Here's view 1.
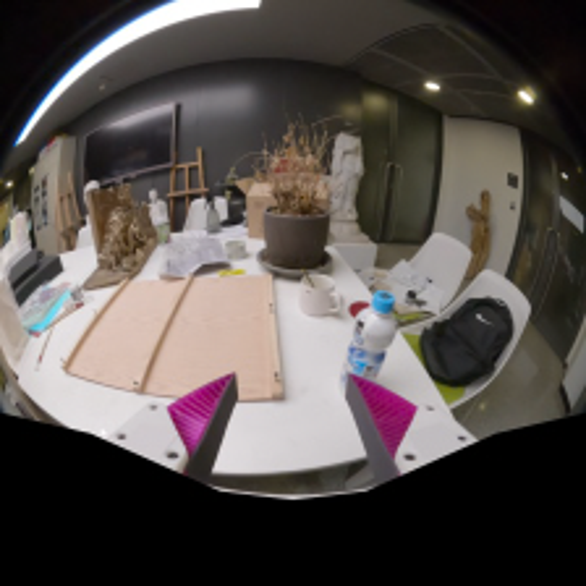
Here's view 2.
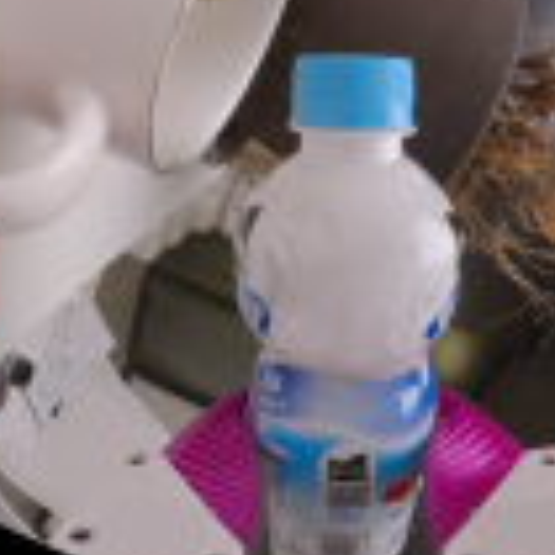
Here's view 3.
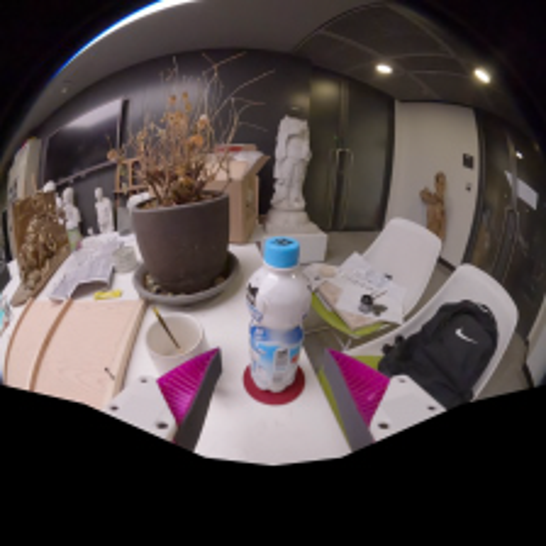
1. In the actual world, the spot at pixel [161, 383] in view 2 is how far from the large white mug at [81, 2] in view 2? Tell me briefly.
Roughly 4.078 m in a straight line.
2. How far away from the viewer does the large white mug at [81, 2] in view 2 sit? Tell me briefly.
Roughly 0.077 m.
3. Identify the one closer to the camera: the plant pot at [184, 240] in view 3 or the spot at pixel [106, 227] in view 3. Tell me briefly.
the plant pot at [184, 240] in view 3
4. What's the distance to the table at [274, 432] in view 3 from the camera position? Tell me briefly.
That's 0.208 m.
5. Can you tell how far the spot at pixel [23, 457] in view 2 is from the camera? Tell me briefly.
The depth is 0.826 m.
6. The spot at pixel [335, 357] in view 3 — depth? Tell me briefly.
Maybe 0.132 m.
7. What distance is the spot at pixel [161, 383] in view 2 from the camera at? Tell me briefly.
Somewhere near 3.907 m.
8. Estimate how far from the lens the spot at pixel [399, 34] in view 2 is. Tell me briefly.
It's 0.253 m away.
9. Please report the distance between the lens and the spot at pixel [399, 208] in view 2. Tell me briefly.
0.087 m.
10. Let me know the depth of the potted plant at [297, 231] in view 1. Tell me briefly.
Somewhere near 0.676 m.
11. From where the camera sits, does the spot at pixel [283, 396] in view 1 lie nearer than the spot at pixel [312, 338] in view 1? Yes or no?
yes
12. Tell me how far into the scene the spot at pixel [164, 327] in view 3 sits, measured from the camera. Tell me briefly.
That's 0.264 m.
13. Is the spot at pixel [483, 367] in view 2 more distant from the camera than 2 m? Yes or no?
yes
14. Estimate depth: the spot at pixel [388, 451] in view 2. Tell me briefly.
Estimated at 0.102 m.
